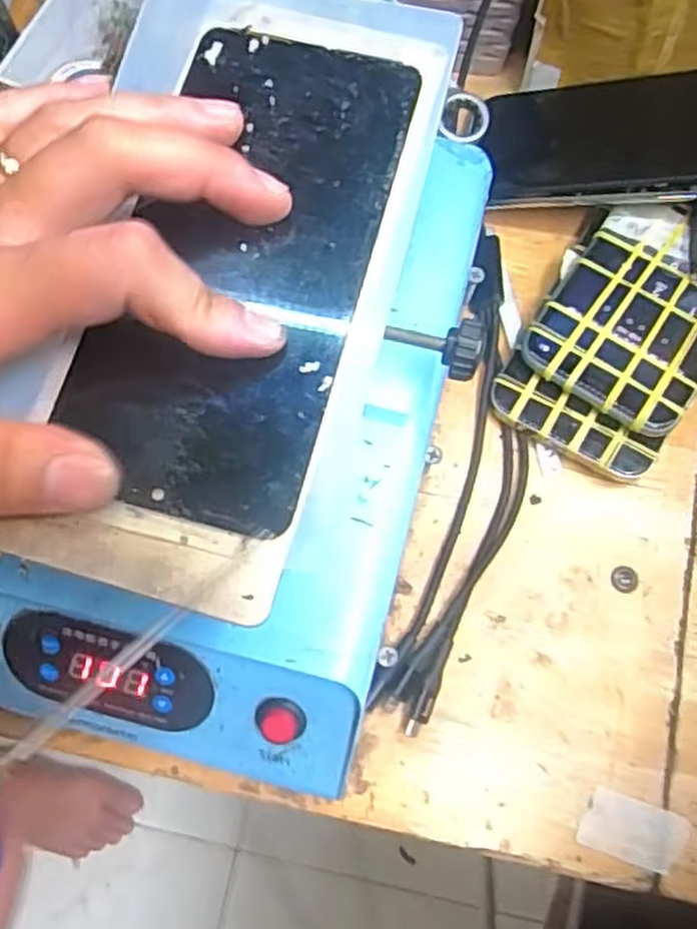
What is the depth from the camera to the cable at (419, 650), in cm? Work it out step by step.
Edges: (495, 236), (381, 705)
Real span parallel to the image plane ≈ 21.4 cm
Span in the image = √((495 − 381)² + (705 − 236)²) = 483 px
Focal length ≈ 750 px
Depth = focal length × real span ÷ span in the image = 750 × 21.4 ÷ 483 = 33.2 cm
